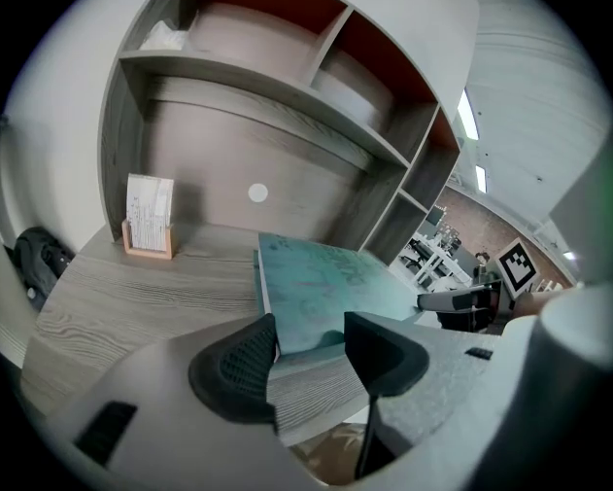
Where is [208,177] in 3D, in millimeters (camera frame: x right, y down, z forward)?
(-229, -159, 287)

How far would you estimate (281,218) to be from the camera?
42.3 cm

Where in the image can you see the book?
(324, 284)

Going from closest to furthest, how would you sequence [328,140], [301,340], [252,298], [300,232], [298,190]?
[301,340] < [252,298] < [328,140] < [298,190] < [300,232]

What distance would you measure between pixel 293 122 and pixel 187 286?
384 mm

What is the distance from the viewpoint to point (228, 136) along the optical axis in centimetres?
25.0

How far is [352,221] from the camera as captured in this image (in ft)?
1.52

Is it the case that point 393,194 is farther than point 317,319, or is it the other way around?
point 393,194

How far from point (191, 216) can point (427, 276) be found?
11.941 ft

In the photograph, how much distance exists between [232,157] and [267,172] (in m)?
0.09

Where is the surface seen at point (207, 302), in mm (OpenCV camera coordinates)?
(-155, 90, 196)

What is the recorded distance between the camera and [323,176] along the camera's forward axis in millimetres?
386

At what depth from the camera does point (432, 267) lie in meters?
2.52

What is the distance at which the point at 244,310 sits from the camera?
0.22 m

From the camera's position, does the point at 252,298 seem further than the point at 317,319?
Yes

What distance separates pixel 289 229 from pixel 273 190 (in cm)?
14.0

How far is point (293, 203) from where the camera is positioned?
408mm

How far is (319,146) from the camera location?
0.33 metres
